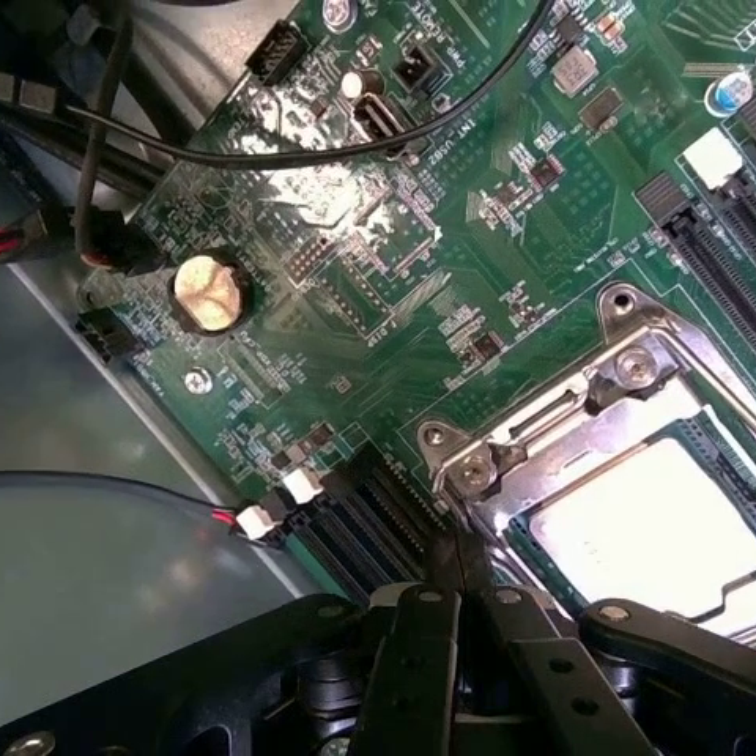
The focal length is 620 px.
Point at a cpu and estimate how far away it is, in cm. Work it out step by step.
Position in the image: (644, 517)
Opposite edges: (581, 594), (717, 487)
Size in pixels = sqrt((717 - 581)^2 + (594 - 487)^2) = 173 px
True size: about 4.3 cm
Distance = focal length * true size / size in pixels = 620 * 4.3 / 173 = 15.4 cm
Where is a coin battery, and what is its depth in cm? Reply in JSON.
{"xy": [210, 292], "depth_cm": 16.2}
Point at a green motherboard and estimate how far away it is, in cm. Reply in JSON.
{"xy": [361, 252], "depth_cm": 15.2}
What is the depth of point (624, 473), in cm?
14.2
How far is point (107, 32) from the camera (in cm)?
16.5
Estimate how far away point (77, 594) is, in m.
0.14
